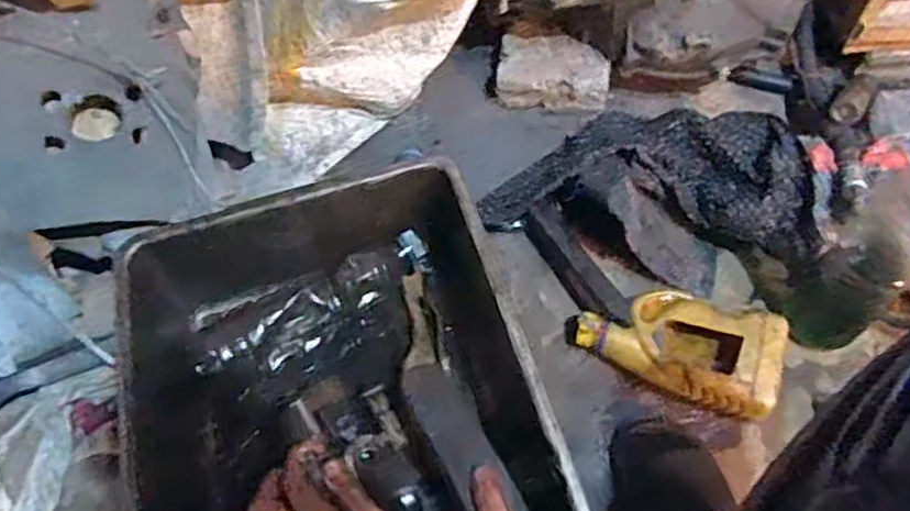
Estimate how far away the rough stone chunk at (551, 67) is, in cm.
104.0
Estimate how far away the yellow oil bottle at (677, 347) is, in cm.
81.9
